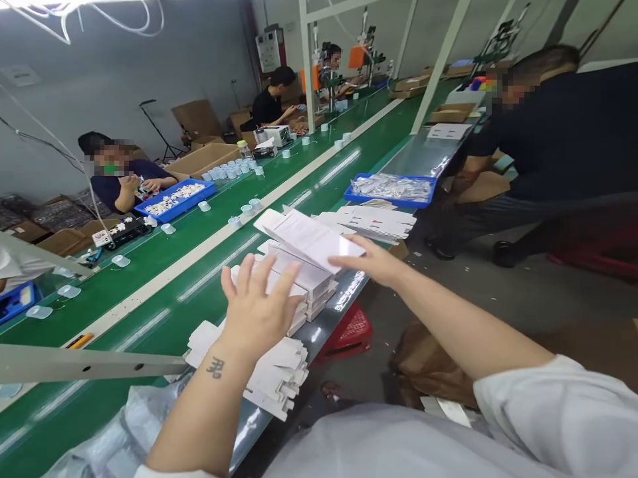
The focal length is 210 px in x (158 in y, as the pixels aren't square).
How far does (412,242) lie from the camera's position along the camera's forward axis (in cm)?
195.2

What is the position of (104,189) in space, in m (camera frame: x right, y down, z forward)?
(-1.210, -0.386, 0.910)

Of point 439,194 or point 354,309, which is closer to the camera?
point 354,309

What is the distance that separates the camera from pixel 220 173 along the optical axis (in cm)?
132.8

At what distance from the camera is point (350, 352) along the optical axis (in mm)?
1143

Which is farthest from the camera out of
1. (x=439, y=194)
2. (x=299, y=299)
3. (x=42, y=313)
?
(x=439, y=194)

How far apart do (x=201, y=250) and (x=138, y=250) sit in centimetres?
37.6

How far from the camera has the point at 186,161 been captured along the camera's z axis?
59.36 inches

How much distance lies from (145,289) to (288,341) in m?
0.617

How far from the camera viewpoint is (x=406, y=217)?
88.6 centimetres

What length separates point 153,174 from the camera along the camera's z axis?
1197 millimetres

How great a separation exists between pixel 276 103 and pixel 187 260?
218.4 cm

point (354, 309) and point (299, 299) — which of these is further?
point (354, 309)

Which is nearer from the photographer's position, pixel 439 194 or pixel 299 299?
pixel 299 299

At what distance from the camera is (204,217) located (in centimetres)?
110.8

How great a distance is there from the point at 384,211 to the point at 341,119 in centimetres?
208.2

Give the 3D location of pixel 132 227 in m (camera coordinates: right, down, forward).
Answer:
(-1.000, -0.087, 0.906)

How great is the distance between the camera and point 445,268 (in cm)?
181.3

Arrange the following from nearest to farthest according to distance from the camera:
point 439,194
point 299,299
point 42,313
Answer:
point 299,299 → point 42,313 → point 439,194

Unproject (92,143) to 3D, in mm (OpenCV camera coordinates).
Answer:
(-1068, -623, 744)

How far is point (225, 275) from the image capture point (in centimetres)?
26.3

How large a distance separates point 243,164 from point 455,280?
1.815 m

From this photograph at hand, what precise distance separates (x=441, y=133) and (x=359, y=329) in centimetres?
147.6
